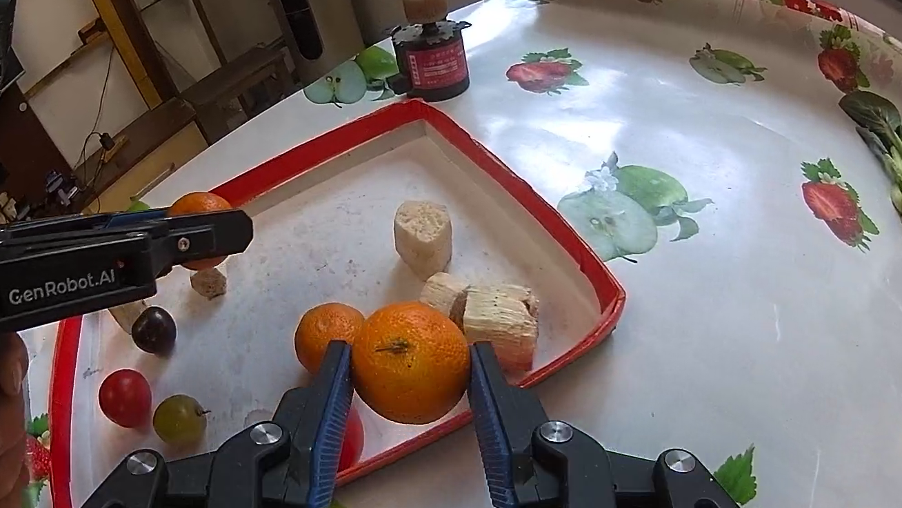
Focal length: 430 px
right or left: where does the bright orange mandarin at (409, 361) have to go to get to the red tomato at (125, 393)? left
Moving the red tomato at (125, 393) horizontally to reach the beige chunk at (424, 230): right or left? right
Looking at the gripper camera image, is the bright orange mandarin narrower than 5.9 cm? yes
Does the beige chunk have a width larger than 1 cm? yes
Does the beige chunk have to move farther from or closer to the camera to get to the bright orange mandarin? closer
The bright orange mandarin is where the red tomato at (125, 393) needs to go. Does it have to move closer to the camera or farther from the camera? closer
